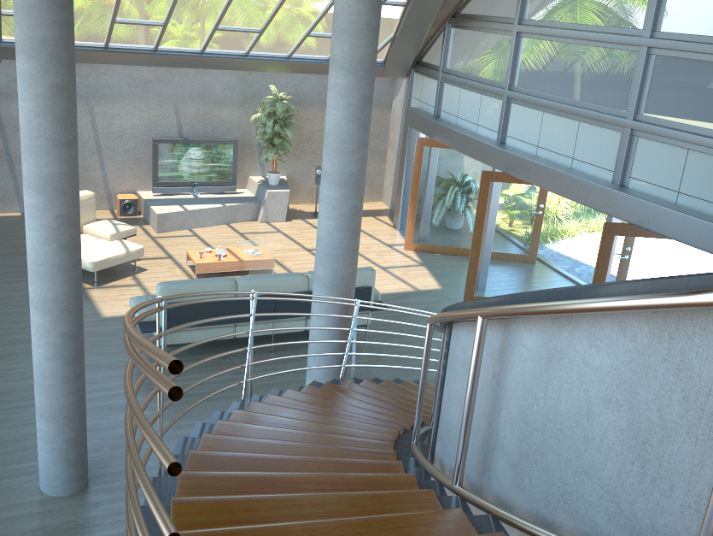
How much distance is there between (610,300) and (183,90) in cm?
1291

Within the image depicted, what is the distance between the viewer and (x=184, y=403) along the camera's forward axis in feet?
25.3

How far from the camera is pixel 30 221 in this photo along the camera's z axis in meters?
5.41

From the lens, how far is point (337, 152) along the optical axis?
6203 millimetres

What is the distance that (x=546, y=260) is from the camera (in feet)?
35.5

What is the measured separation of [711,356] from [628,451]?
0.41 m

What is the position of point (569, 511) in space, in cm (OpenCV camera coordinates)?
(65, 74, 232)

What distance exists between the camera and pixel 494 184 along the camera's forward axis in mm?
10460

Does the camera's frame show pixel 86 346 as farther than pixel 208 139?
No

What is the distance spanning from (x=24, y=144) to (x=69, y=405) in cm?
205

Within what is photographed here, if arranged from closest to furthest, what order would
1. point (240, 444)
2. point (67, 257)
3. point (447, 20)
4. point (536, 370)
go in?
1. point (536, 370)
2. point (240, 444)
3. point (67, 257)
4. point (447, 20)

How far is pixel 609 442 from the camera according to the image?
83.9 inches

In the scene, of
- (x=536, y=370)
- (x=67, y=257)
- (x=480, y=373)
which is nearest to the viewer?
(x=536, y=370)

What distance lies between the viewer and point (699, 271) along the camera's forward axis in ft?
27.9

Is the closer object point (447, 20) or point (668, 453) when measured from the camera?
point (668, 453)

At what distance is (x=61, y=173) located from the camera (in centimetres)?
532

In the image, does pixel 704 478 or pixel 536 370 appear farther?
pixel 536 370

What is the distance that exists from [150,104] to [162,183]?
143cm

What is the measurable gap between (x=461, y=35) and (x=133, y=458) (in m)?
11.6

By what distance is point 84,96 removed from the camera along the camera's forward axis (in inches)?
518

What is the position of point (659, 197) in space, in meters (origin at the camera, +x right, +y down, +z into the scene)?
(3.28, -0.77, 8.23)

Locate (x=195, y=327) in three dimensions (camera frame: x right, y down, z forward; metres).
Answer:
(-1.82, 0.67, 8.51)

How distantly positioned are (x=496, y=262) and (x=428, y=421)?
540 centimetres
